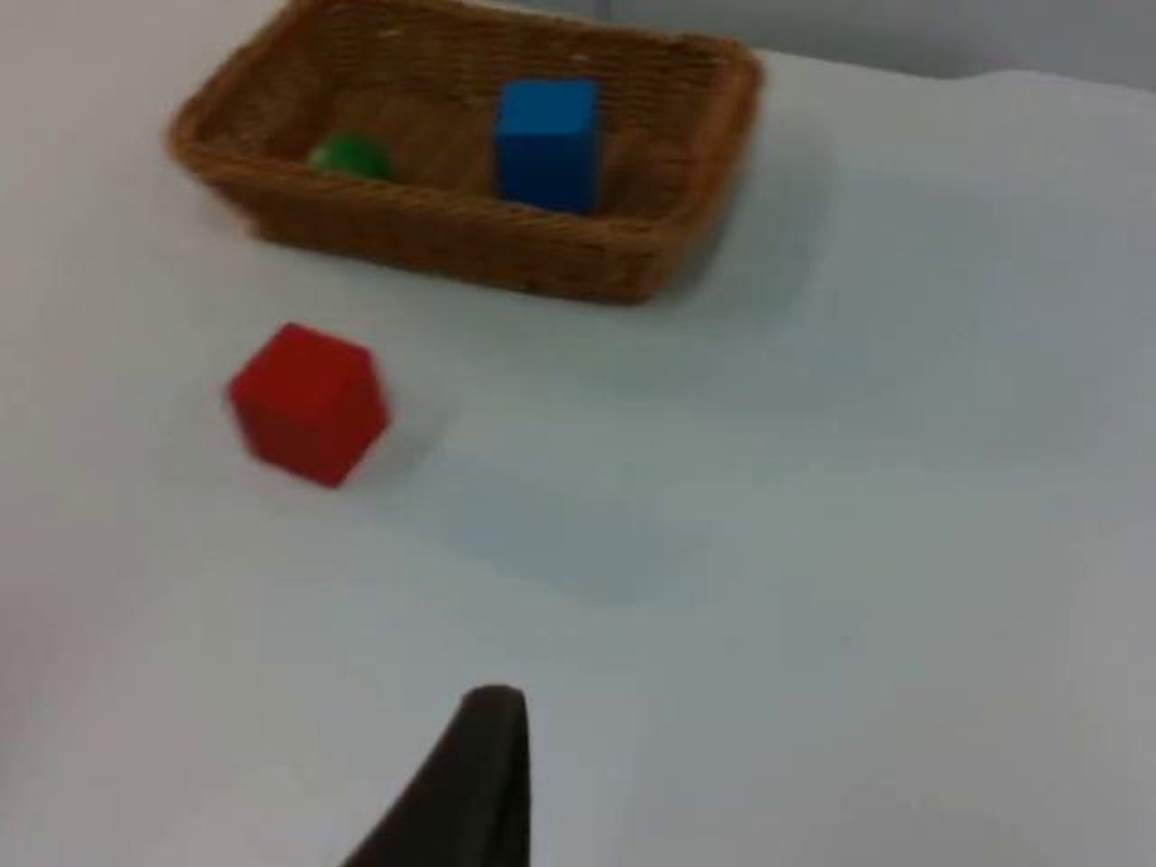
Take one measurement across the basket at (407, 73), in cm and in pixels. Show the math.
True size ≈ 28.7 cm
Edges: (187, 103), (727, 180)
Size in pixels = √((727 - 187)² + (180 - 103)²) = 545 px
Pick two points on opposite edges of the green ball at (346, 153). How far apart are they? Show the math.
True size ≈ 3.7 cm
Edges: (317, 148), (388, 161)
Size in pixels = √((388 - 317)² + (161 - 148)²) = 72 px
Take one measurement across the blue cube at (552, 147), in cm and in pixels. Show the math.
True size ≈ 5.2 cm
Edges: (495, 147), (598, 147)
Size in pixels = 598 - 495 = 103 px
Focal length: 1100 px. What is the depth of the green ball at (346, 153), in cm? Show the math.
Distance from the camera = focal length · true size / size in pixels = 1100 · 3.7 / 72 = 56.5 cm
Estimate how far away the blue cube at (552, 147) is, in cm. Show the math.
Distance from the camera = focal length · true size / size in pixels = 1100 · 5.2 / 103 = 55.5 cm
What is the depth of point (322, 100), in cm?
67.2
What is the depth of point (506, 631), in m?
0.446
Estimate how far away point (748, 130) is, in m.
0.573
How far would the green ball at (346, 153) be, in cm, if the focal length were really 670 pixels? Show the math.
Distance from the camera = focal length · true size / size in pixels = 670 · 3.7 / 72 = 34.4 cm
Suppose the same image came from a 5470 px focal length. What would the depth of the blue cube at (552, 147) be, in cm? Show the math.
Distance from the camera = focal length · true size / size in pixels = 5470 · 5.2 / 103 = 276.2 cm
